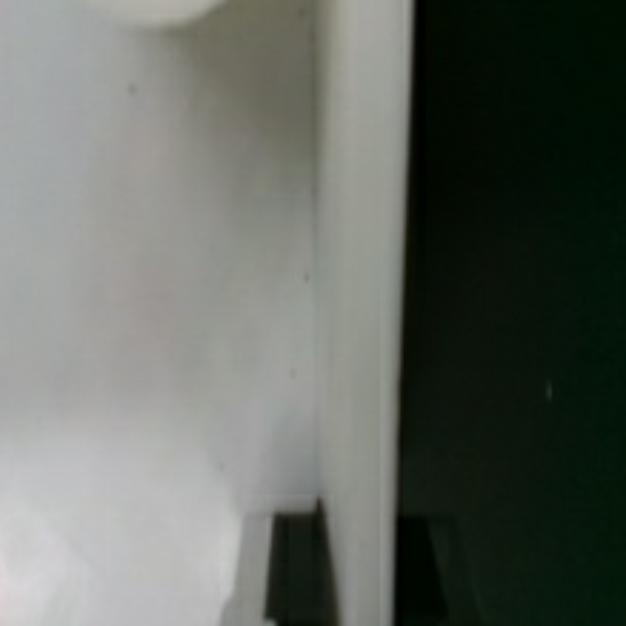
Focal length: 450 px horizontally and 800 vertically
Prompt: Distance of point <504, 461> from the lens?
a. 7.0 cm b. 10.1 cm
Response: b

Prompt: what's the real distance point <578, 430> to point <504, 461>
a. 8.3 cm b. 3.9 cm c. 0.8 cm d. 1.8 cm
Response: d

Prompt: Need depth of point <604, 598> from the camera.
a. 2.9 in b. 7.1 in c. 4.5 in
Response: c

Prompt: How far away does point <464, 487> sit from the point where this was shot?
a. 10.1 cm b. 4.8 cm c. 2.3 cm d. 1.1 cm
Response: a

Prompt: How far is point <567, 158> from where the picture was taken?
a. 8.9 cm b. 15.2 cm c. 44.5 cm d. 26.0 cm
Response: a

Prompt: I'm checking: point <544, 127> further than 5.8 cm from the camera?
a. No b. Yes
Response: b

